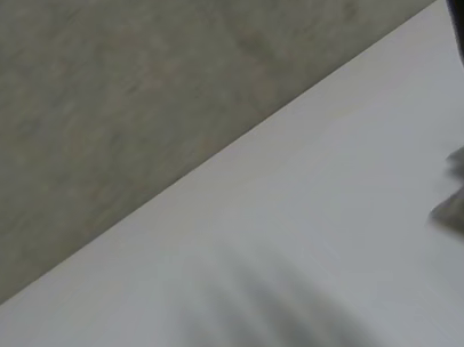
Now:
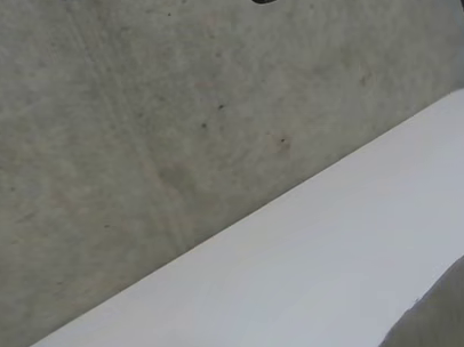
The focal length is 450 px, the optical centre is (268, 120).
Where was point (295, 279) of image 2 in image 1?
[382, 111]
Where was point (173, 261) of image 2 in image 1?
[261, 123]
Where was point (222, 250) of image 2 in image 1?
[305, 107]
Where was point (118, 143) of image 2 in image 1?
[198, 17]
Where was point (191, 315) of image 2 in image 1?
[290, 153]
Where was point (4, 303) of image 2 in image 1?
[125, 163]
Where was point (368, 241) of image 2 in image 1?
[449, 72]
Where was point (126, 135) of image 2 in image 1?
[204, 9]
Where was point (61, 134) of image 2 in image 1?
[147, 12]
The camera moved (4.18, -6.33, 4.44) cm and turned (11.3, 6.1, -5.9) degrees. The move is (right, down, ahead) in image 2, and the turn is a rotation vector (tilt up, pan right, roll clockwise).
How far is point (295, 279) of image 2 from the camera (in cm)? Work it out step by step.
Match in image 1: (382, 111)
Lens distortion: small
Without the rotation = (382, 111) rotated by (-11.3, -6.1, 5.9) degrees = (329, 209)
Disparity in y = 209 - 279 = -70 px
Pixels from centre = 209 - 120 = 89 px
Depth = (focal length * move down - pixels from centre * move ahead) / disparity = (450 * (-6.33) - 89 * 4.44) / (-70) = (-2848.5 - 395.16) / (-70) = -3243.66 / (-70) = 46.3 cm
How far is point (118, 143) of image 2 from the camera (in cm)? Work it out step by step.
Match in image 1: (198, 17)
Lens distortion: small
Without the rotation = (198, 17) rotated by (-11.3, -6.1, 5.9) degrees = (157, 97)
Disparity in y = 97 - 143 = -46 px
Pixels from centre = 97 - 120 = -23 px
Depth = (focal length * move down - pixels from centre * move ahead) / disparity = (450 * (-6.33) - (-23) * 4.44) / (-46) = (-2848.5 - (-102.12)) / (-46) = -2746.38 / (-46) = 59.7 cm
